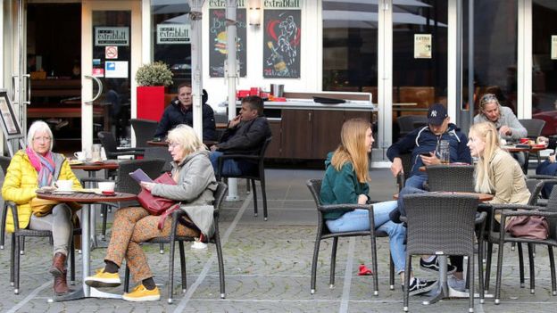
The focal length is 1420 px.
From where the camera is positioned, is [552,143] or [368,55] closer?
[552,143]

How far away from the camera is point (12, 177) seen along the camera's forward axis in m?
10.8

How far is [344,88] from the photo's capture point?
21.8 metres

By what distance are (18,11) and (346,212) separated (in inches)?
509

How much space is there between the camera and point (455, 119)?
19.9 metres

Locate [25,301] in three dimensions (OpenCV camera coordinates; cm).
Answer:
(-181, 104, 1014)

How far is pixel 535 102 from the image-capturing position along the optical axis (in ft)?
71.3

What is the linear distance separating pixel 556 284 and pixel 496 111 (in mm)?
5431

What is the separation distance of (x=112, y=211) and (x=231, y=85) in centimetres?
232

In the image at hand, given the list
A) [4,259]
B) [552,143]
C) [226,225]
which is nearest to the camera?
[4,259]

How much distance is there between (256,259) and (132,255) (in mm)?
2321

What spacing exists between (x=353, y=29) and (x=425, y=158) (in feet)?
30.4

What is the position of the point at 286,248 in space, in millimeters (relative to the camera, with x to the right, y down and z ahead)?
(77, 837, 12915)

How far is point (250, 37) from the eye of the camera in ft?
71.7

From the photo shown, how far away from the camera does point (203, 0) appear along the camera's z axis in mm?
14383

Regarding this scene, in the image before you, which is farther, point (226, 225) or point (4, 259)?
point (226, 225)

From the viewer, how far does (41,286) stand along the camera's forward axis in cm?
1082

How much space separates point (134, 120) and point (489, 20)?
21.9 feet

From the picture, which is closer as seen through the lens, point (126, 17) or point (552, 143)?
point (552, 143)

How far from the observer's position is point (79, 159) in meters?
13.1

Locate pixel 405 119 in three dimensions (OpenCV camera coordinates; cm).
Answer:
(173, -51, 1931)

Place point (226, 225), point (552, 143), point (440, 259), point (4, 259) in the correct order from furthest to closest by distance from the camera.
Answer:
point (552, 143) > point (226, 225) > point (4, 259) > point (440, 259)

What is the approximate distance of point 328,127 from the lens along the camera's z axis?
20.9 metres
